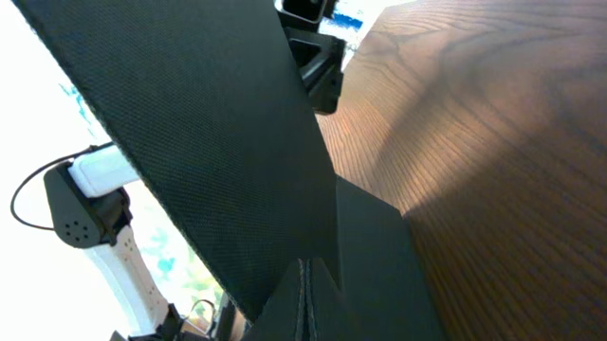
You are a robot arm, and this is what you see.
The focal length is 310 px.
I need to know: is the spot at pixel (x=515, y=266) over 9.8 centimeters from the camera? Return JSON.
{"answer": true}
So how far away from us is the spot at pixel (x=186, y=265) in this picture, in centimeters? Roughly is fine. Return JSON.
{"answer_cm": 155}
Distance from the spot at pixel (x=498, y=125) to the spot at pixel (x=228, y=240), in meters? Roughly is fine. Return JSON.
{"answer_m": 0.25}
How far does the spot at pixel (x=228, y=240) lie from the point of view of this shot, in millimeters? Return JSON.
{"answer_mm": 84}
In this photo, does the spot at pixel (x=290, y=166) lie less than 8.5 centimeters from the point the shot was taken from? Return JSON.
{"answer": false}
